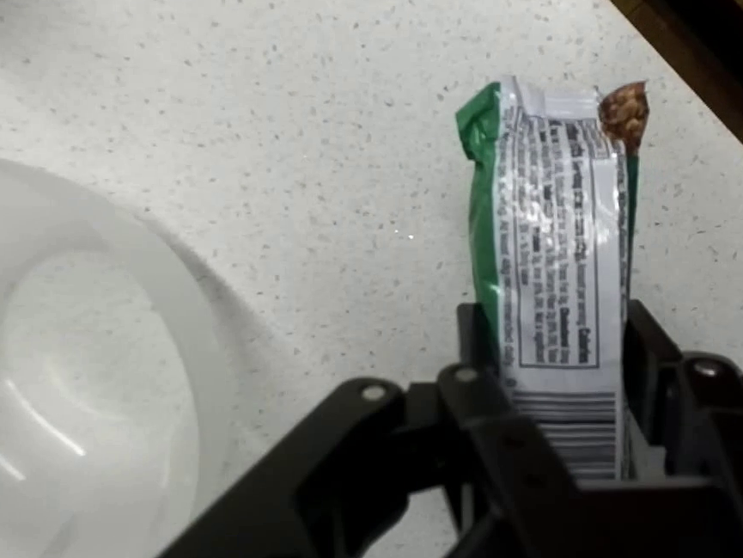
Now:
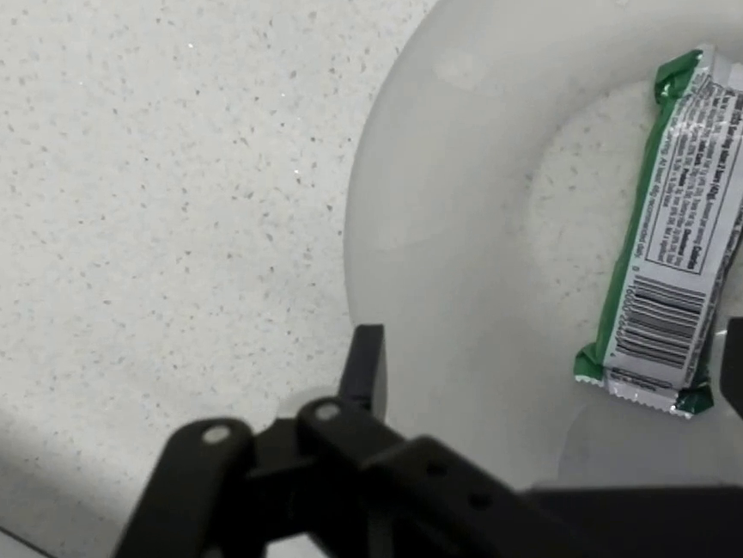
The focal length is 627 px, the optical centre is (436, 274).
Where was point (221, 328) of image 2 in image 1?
out of view
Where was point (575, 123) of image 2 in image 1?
[52, 259]
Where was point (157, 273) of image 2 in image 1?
out of view
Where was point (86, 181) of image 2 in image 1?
out of view
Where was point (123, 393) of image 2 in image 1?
out of view
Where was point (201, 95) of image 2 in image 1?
out of view
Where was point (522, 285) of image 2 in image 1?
out of view
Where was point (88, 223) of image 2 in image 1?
out of view
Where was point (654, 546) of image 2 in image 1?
on the gripper
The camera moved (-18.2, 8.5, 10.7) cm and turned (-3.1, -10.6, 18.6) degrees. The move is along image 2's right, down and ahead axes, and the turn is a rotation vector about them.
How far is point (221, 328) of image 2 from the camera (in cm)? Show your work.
Match in image 1: out of view, so can't triangulate
Depth ≈ 30.1 cm
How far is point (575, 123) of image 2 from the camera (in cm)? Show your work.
Match in image 1: (52, 259)
Lens distortion: small
Without the rotation = (52, 259) rotated by (3.1, 10.6, -18.6) degrees = (204, 323)
Disparity in x = 204 - 575 = -371 px
Pixels from centre = 204 - 436 = -232 px
Depth = (focal length × move right - pixels from centre × move ahead) / disparity = (627 × (-18.2) - (-232) × 10.7) / (-371) = (-11411.4 - (-2482.4)) / (-371) = -8929 / (-371) = 24.1 cm
